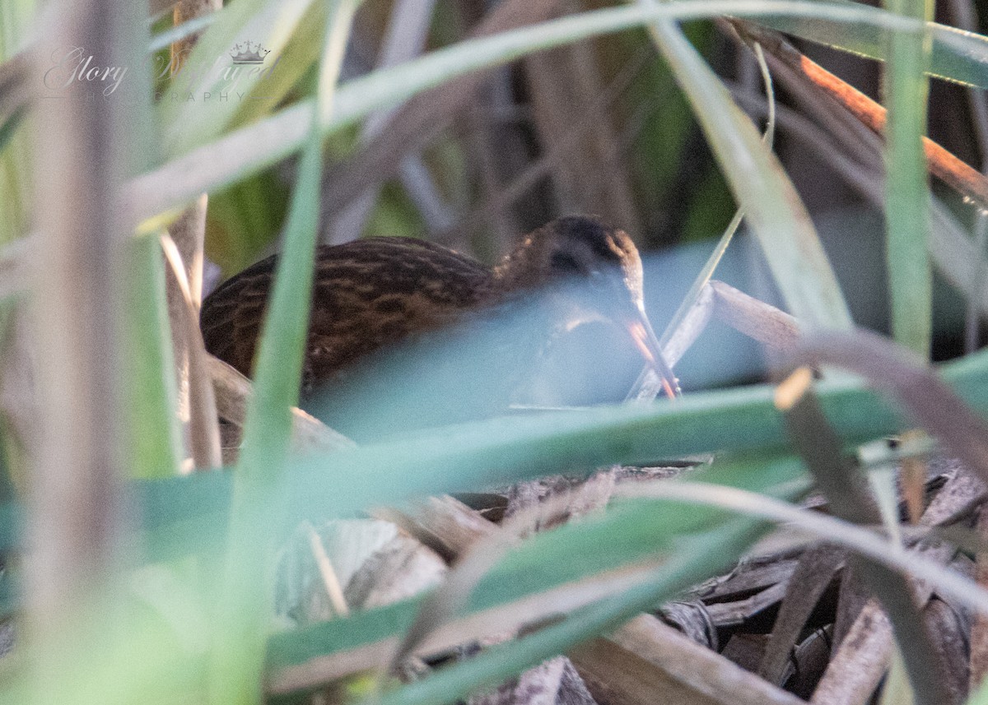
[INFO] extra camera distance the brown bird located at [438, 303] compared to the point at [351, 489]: 12.3 inches.
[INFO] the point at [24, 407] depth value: 16.3 inches.
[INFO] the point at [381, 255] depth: 26.6 inches.
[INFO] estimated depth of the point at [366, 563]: 16.9 inches.
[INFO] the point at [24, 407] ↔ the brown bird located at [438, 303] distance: 11.0 inches.
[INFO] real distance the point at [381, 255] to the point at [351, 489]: 12.5 inches.
